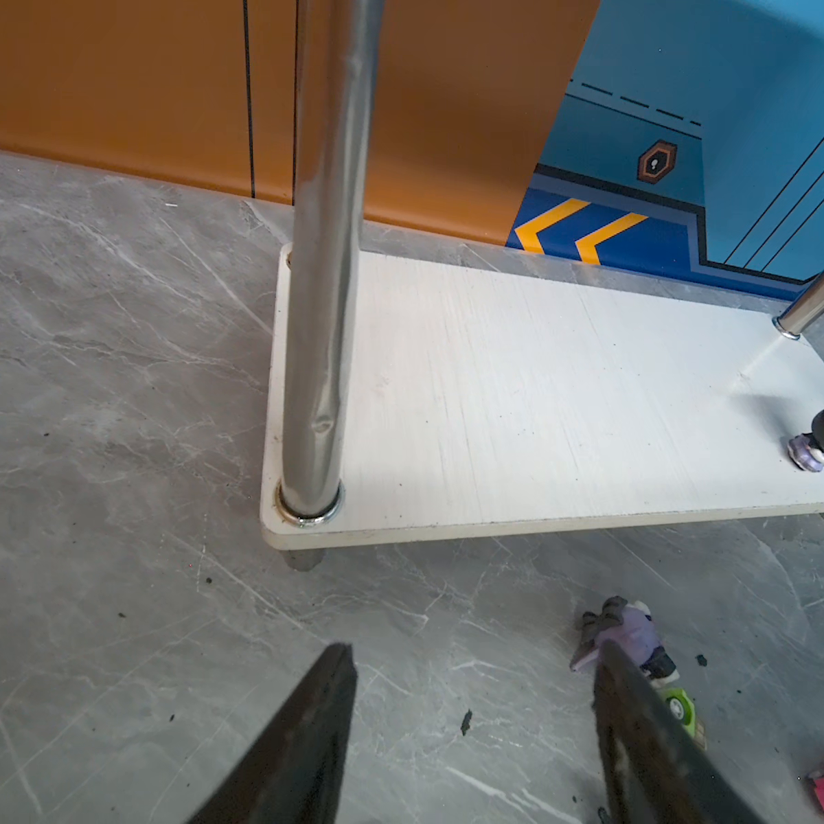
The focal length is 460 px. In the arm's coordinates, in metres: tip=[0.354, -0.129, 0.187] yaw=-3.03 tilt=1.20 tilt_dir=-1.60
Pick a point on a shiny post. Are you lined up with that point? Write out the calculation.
Shiny post: pixel (314, 327)
Where the gripper would land, going straight down: (351, 761)
Offset right in the image ≈ -0.047 m
Offset up in the image ≈ 0.075 m
Image right, in the arm's axes = (cos(yaw), sin(yaw)) = (cos(-3.03), sin(-3.03)) = (-0.994, -0.111)
Image up, in the arm's axes = (-sin(yaw), cos(yaw)) = (0.111, -0.994)
Move = offset right × image right + offset up × image up = -0.047 × (-0.994, -0.111) + 0.075 × (0.111, -0.994) = (0.055, -0.069) m
New position = tip + move = (0.354, -0.129) + (0.055, -0.069) = (0.409, -0.198) m
Length of the move = √(0.055² + (-0.069)²) = 0.088 m
Lined up (within 0.02 m)? 0.088 ≥ 0.02, so no
